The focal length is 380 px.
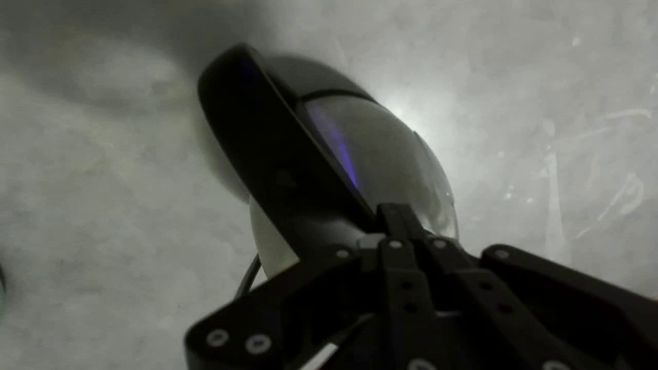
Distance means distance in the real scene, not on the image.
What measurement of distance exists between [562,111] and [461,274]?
0.395 metres

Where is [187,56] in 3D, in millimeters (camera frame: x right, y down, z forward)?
(-135, -124, 358)

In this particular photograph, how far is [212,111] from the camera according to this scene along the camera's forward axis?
17.7 centimetres

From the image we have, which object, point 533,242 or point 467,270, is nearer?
point 467,270

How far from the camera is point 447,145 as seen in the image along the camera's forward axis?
0.416 metres

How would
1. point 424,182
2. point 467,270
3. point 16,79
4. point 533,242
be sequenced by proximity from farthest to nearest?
point 533,242
point 16,79
point 424,182
point 467,270

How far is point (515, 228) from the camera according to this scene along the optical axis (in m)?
0.464

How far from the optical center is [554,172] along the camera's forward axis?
440mm

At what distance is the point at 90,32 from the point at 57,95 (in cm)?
7.1

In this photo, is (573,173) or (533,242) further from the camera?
(533,242)

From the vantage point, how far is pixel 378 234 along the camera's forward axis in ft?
0.515

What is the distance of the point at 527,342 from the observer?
0.249ft

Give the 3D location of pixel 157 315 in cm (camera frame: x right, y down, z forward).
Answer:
(-21.0, 15.7, 46.1)

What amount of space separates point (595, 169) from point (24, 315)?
2.279 ft

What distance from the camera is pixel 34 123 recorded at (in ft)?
1.208

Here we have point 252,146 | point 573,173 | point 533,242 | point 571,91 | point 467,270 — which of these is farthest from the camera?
point 533,242

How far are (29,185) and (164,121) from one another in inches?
6.26

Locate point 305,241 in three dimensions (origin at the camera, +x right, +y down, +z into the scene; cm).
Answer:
(-1.2, 2.6, 17.7)

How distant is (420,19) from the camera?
1.199ft

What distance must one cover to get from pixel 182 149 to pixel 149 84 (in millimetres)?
69

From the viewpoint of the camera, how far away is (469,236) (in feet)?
1.517

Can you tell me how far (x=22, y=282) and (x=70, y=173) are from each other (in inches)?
6.03

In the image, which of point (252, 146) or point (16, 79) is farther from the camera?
point (16, 79)
